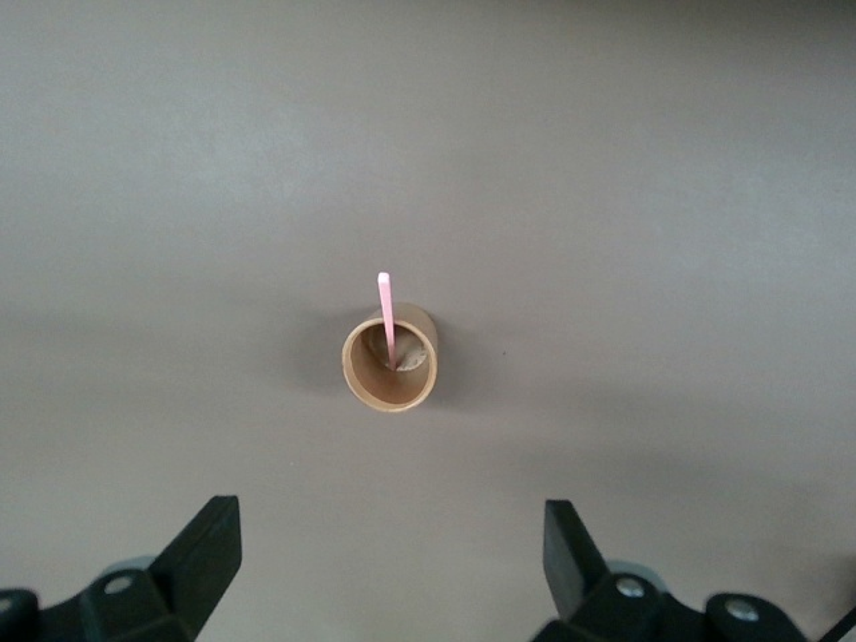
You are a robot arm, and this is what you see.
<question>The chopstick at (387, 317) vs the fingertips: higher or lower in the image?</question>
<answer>higher</answer>
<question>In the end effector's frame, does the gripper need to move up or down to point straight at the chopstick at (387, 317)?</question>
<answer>up</answer>
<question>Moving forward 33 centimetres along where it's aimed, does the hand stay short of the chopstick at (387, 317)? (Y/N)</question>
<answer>N</answer>
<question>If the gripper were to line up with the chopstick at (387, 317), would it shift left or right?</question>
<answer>left</answer>
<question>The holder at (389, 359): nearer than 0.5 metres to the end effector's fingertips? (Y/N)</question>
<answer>Y</answer>
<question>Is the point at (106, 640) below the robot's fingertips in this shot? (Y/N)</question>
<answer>Y</answer>
